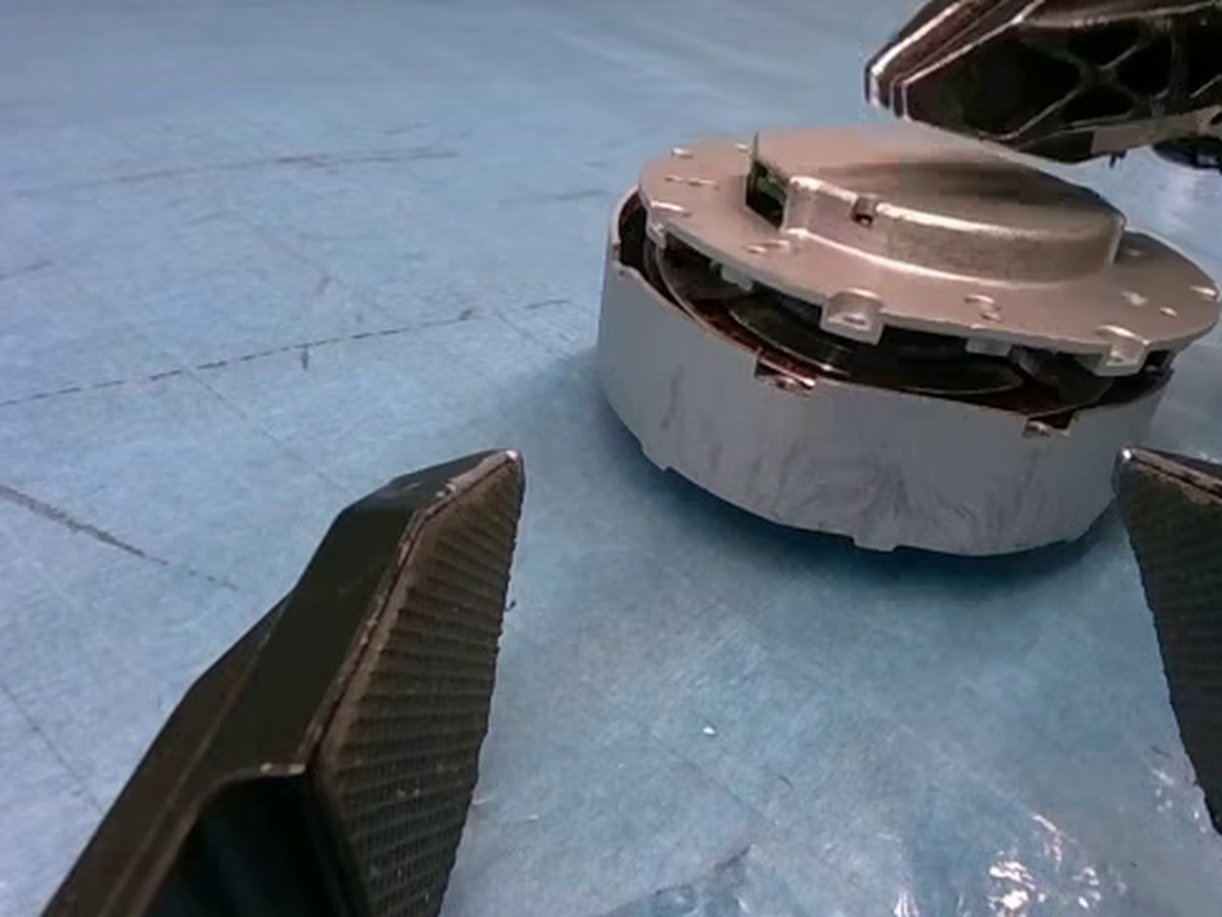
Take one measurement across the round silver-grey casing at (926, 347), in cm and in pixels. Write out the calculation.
Physical span ≈ 8.3 cm
Edge pixels: (606, 254), (1152, 413)
Apparent span = sqrt((1152 - 606)^2 + (413 - 254)^2) = 569 px
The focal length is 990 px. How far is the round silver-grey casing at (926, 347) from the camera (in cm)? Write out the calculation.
Distance from the camera = focal length * physical span / apparent span = 990 * 8.3 / 569 = 14.4 cm
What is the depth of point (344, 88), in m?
0.302
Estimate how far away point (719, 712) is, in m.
0.120
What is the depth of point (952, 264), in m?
0.134
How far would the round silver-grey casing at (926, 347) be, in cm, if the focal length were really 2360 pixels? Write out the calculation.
Distance from the camera = focal length * physical span / apparent span = 2360 * 8.3 / 569 = 34.4 cm
